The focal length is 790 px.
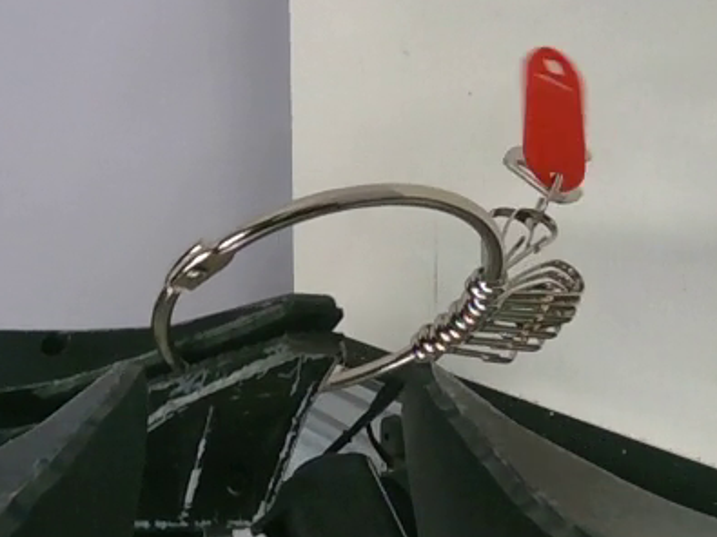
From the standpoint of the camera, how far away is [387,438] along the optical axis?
0.599m

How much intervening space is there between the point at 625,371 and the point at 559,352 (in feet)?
0.145

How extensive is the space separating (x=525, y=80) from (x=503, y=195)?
0.224ft

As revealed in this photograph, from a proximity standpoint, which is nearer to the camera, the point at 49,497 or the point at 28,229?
the point at 49,497

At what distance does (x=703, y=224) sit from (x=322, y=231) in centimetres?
35.2

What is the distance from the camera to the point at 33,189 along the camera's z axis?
632 mm

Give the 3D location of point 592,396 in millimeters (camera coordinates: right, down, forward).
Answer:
(126, 70, 440)

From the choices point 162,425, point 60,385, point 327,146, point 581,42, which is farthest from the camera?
point 327,146

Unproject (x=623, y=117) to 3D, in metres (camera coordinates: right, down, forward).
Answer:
(0.131, -0.076, 0.408)

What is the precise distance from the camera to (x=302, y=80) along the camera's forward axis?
2.226 feet

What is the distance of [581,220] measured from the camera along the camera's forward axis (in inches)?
17.18

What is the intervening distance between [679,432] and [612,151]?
0.471ft

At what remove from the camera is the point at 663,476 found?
1.339 feet

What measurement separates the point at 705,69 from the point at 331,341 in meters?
0.269

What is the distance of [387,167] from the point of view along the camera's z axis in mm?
582

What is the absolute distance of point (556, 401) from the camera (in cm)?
46.2

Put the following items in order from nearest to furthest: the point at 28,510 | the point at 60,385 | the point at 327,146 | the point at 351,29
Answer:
the point at 28,510 < the point at 60,385 < the point at 351,29 < the point at 327,146

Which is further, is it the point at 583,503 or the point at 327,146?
the point at 327,146

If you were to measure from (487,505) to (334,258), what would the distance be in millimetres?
567

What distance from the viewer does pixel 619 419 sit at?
42.6 centimetres

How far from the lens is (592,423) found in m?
0.442

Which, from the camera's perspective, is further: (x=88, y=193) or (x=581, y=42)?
(x=88, y=193)

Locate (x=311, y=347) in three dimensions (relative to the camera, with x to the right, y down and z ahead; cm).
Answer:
(-1.1, 1.8, 17.9)
